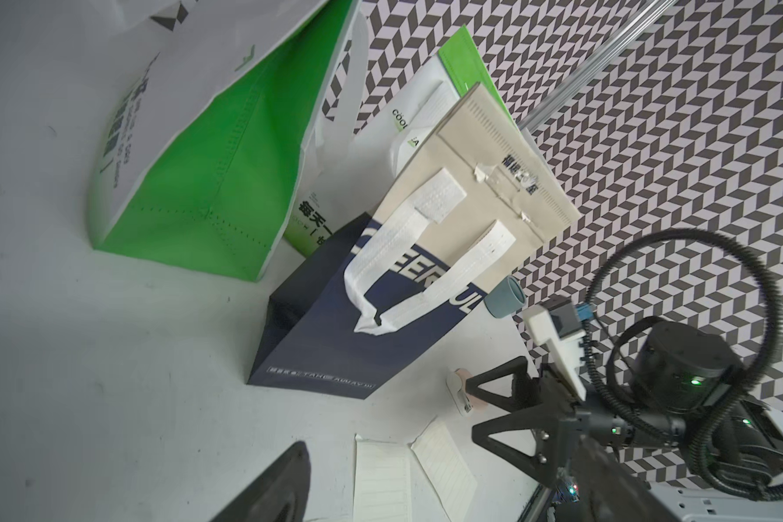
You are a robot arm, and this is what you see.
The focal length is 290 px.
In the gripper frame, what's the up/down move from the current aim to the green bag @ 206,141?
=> Up: 7.8 cm
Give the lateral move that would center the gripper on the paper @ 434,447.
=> Right: 0.6 cm
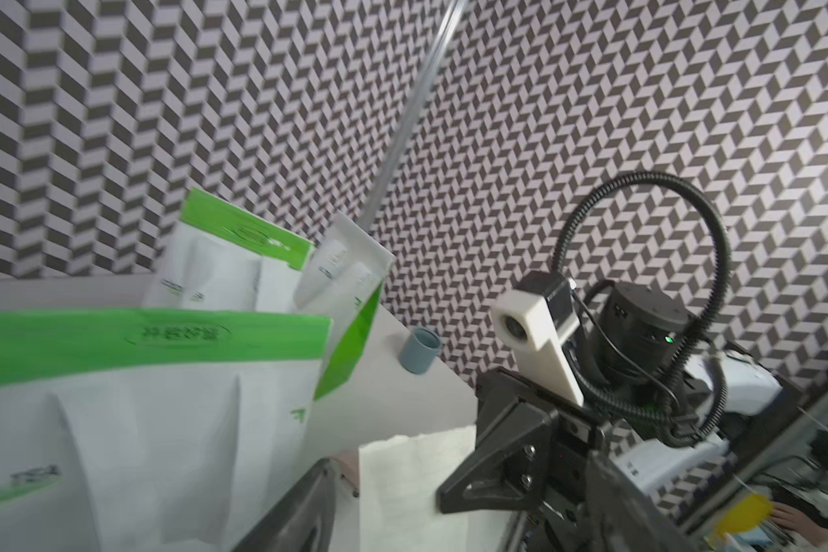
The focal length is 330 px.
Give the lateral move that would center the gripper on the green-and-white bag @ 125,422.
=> Left: 18.2 cm
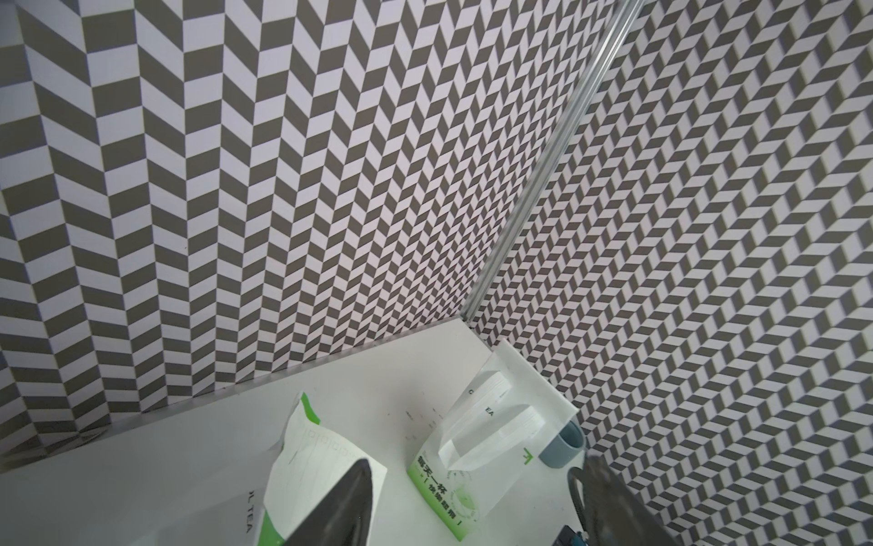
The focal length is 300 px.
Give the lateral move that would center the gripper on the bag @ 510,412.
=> Right: 5.7 cm
